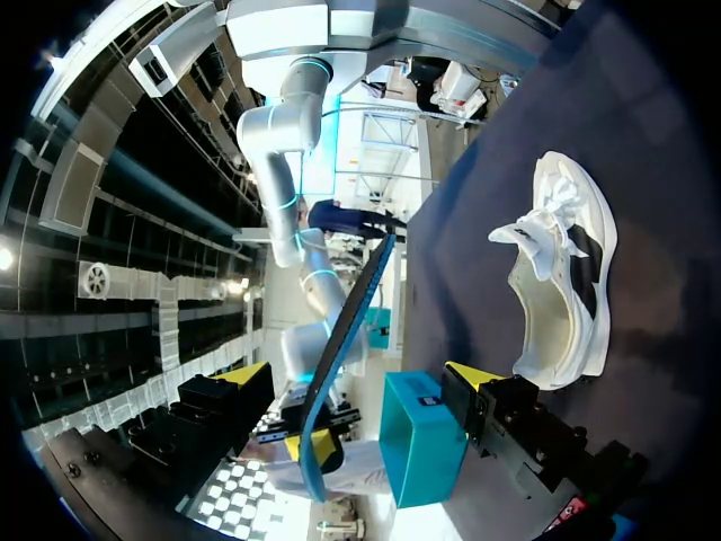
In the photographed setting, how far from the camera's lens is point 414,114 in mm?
2762

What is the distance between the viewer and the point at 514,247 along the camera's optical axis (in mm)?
357

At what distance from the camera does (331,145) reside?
1.746 metres

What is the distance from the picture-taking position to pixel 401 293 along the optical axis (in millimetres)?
1631

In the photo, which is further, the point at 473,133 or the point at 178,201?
the point at 178,201

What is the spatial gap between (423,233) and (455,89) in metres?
1.731

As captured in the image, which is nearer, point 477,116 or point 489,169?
point 489,169

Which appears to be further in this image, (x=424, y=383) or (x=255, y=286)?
(x=255, y=286)

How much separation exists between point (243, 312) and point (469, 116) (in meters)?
7.600

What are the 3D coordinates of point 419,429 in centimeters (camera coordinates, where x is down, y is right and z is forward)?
(31.1, 12.4, 39.8)

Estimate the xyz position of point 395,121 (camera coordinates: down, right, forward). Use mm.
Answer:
(-2216, 537, 2866)

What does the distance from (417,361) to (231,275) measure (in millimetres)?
6954

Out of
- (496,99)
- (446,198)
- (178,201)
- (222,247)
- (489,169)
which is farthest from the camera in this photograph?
(222,247)

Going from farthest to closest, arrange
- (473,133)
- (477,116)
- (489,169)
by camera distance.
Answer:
1. (473,133)
2. (477,116)
3. (489,169)

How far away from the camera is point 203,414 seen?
0.056 m

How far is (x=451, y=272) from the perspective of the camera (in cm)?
62.9

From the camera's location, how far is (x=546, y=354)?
0.607 ft

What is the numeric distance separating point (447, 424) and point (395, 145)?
11.159 ft

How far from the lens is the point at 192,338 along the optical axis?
469.2 centimetres

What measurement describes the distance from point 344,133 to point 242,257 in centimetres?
537.8

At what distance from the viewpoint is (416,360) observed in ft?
2.820

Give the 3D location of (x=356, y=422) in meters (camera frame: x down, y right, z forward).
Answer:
(0.197, -0.003, 0.279)

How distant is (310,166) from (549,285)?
1.975 m
